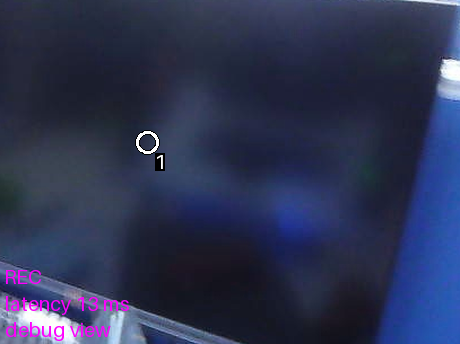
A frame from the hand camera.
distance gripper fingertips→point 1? About 388 millimeters
